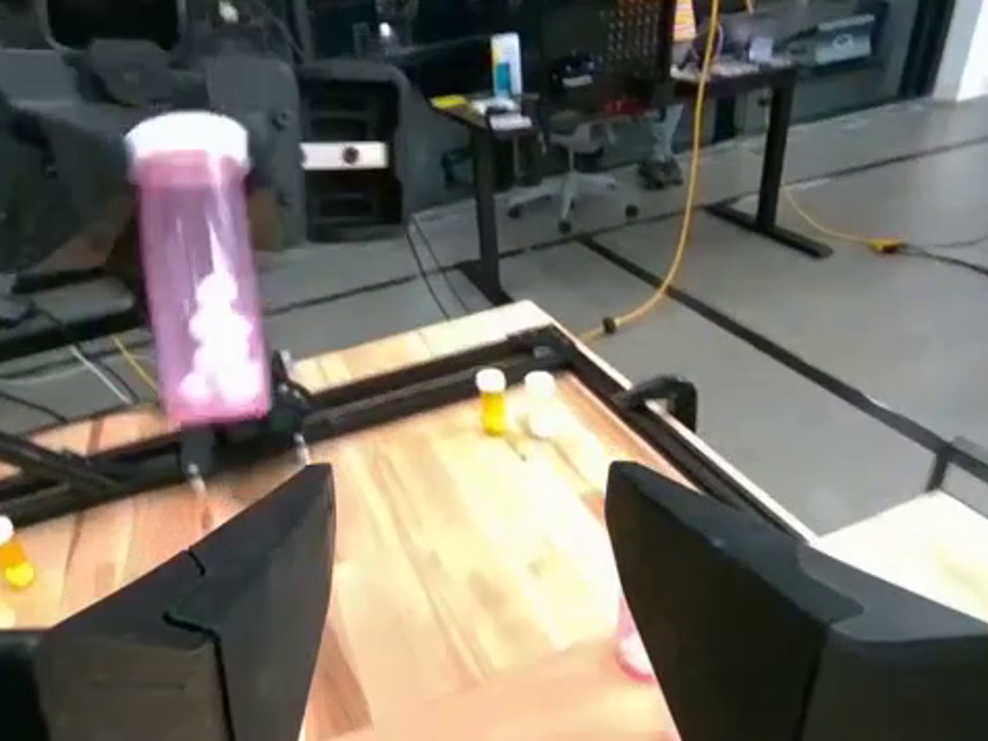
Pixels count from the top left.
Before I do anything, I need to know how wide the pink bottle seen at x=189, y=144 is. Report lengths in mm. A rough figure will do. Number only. 23
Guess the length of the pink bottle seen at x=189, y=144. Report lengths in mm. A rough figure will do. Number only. 69
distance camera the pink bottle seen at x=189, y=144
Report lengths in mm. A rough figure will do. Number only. 144
